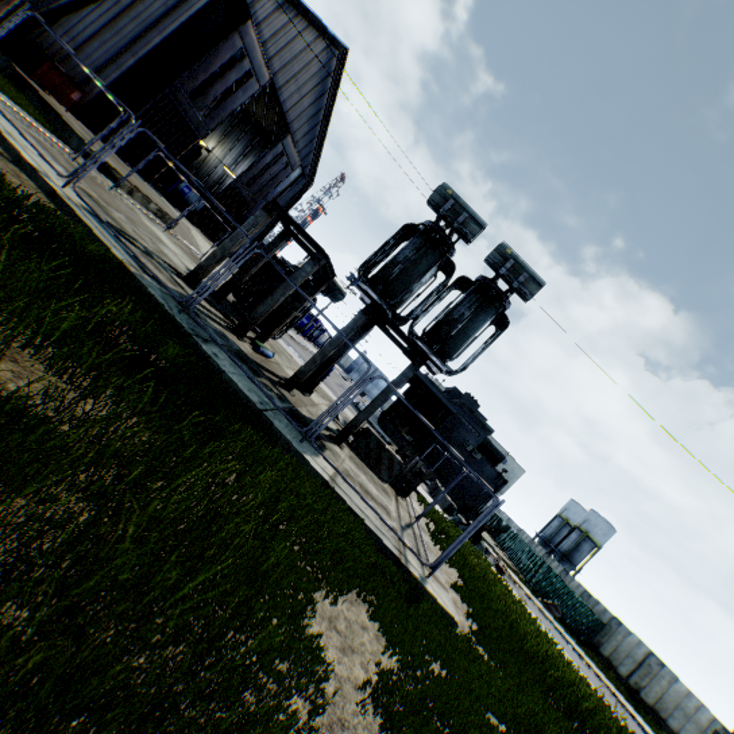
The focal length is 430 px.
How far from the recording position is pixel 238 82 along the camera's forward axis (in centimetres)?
4095

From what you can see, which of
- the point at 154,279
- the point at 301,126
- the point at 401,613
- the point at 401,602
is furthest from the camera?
the point at 301,126

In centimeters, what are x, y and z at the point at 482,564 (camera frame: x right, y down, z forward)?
(398, 674, 1470)

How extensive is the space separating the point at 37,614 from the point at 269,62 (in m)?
32.6

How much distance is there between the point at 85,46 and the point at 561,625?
43.6m

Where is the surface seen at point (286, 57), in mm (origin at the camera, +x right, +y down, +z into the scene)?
(-5127, -20057, 27875)

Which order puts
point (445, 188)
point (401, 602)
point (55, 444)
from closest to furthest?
point (55, 444), point (401, 602), point (445, 188)

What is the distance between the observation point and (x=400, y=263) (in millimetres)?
12837

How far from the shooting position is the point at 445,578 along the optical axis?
10.6 metres

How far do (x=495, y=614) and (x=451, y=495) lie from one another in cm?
2780

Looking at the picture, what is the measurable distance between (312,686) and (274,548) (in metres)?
1.25

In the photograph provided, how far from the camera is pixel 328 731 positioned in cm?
330

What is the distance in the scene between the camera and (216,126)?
92.0 feet

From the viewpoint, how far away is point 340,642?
444cm

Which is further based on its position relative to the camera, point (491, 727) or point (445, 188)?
point (445, 188)

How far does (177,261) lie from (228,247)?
3.22 metres

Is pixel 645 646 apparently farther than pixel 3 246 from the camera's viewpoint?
Yes

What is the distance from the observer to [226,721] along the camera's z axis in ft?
7.97

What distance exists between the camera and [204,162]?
44.3 meters

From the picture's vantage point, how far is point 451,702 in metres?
4.51

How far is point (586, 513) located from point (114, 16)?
6882 centimetres

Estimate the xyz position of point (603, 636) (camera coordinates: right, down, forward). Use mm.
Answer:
(19058, 21551, 34095)

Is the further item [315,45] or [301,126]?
[301,126]
